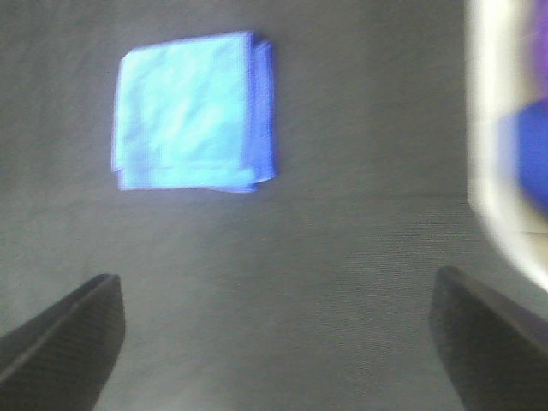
Which is the far one, pixel (134, 265) or pixel (383, 233)?
Answer: pixel (134, 265)
How far off is pixel (304, 163) from whoever took this picture?
Answer: approx. 16.5 inches
How far would I have to move to get from pixel (493, 95) to pixel (383, 233) in a straight line?
Answer: approx. 5.8 inches
I'd like the distance from the camera to pixel (449, 128).
Answer: approx. 14.7 inches
What is the distance between the camera and pixel (493, 95)?
Answer: approx. 14.2 inches
For this image, determine the depth of pixel (343, 286).
Answer: approx. 15.9 inches
Pixel (509, 30) from pixel (343, 286), distance?
Answer: approx. 10.3 inches
